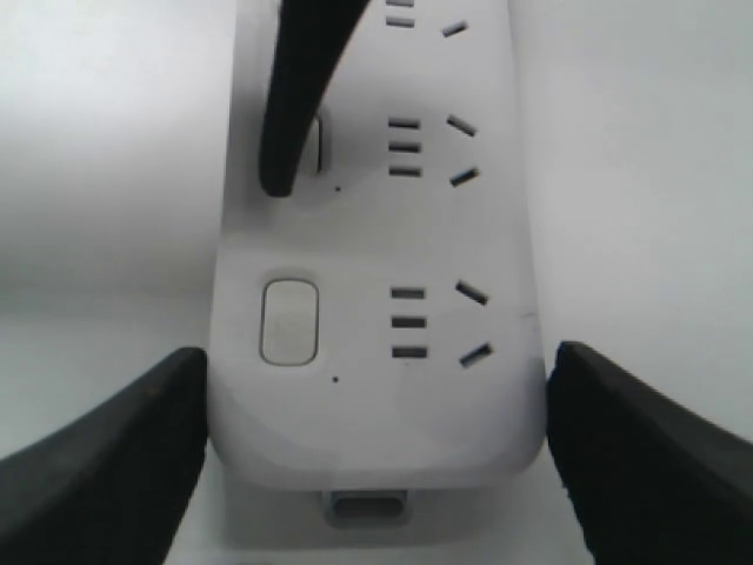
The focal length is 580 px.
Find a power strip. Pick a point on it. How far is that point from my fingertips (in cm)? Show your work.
Where the fingertips would meet: at (382, 410), depth ≈ 12.0 cm
Power strip: at (401, 244), depth ≈ 12.7 cm
Ahead = object depth − fingertip depth = 12.7 − 12.0 = 0.7 cm
Right of the fingertips ≈ 0.4 cm
Down from the fingertips ≈ -3.4 cm
Distance = √(ahead² + right² + down²) = √(0.7² + 0.4² + (-3.4)²) = 3.5 cm
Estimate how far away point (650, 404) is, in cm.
9.1
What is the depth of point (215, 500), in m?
0.08
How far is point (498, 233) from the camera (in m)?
0.13
